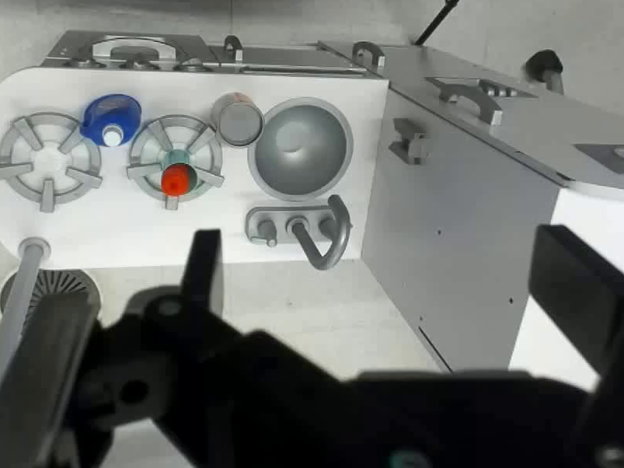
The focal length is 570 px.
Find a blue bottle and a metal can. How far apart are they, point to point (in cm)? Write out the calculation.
Blue bottle: pixel (113, 113), depth ≈ 69.7 cm
Metal can: pixel (237, 117), depth ≈ 75.4 cm
Gap across the image ≈ 14.8 cm
Depth gap = 75.4 − 69.7 = 5.7 cm
Total distance = √(gap across the image² + depth gap²) = √(14.8² + 5.7²) = 15.9 cm
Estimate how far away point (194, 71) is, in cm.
78.3
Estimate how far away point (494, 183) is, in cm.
60.6
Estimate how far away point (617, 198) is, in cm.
51.2
